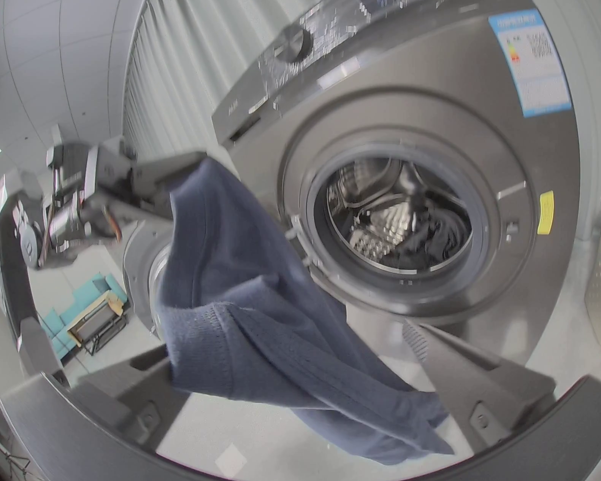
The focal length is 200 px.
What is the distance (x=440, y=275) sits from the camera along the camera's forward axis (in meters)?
0.338

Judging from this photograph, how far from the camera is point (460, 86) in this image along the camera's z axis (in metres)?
0.130

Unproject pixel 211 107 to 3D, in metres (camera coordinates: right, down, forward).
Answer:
(-0.575, -0.828, 1.029)

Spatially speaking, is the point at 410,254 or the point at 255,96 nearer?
the point at 255,96

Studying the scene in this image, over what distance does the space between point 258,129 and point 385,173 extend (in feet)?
1.218

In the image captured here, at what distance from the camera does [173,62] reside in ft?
3.317

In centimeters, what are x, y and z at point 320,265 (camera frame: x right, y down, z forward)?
(4.8, 6.1, 47.3)

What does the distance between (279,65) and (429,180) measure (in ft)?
1.482

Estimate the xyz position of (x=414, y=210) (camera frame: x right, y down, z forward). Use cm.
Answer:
(33.8, -8.6, 52.9)

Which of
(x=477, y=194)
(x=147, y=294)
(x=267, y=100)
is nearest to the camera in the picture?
(x=477, y=194)

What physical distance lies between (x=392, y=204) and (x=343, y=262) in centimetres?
27.9

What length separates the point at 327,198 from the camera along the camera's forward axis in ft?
1.384

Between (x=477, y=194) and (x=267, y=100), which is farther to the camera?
(x=267, y=100)

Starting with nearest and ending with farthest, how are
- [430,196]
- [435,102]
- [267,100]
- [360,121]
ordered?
[435,102], [360,121], [267,100], [430,196]

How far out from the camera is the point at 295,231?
441mm

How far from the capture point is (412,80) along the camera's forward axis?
0.511ft

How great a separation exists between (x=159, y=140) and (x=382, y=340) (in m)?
2.639

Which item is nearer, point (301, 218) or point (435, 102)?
point (435, 102)

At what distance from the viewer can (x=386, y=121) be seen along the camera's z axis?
0.212 meters

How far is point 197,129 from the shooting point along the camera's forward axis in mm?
1242

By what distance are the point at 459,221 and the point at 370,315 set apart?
1.029 feet

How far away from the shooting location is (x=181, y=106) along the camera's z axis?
4.020 ft

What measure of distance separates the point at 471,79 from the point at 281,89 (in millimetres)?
254
